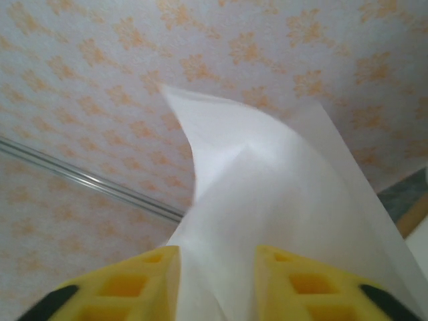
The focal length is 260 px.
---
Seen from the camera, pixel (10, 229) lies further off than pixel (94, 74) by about 13cm.
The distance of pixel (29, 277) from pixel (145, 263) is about 73cm.
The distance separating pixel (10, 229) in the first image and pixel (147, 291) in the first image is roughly 79cm.
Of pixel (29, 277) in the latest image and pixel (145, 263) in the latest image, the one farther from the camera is pixel (29, 277) in the latest image.
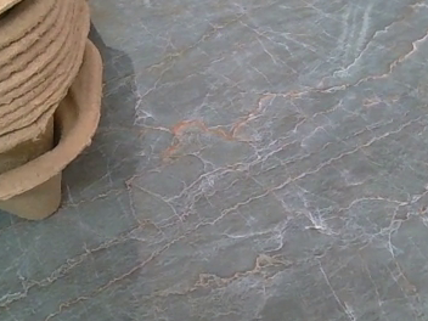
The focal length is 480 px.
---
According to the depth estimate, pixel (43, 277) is 18cm from the camera.
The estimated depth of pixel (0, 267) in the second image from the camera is 18cm.
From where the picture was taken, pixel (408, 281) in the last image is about 17cm away.
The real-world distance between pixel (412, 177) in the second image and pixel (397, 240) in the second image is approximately 4cm.
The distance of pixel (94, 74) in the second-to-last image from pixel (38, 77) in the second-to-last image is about 14cm.
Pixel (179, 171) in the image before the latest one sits 69cm from the camera.
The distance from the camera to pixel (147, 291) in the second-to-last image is 6cm.
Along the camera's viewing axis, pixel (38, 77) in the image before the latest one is 55cm out.
